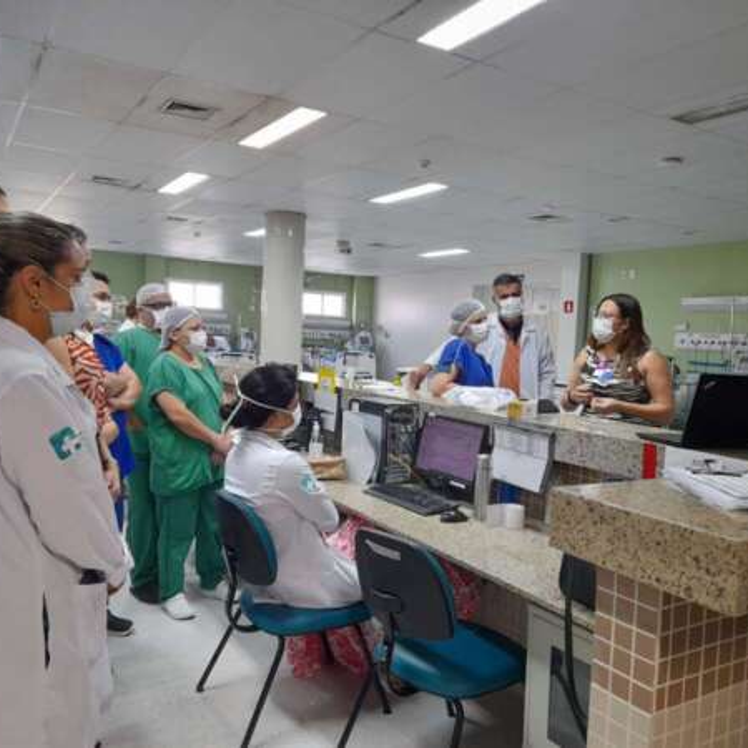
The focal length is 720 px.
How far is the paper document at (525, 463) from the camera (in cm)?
270.7
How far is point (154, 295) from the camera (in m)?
3.812
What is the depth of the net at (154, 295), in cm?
388.0
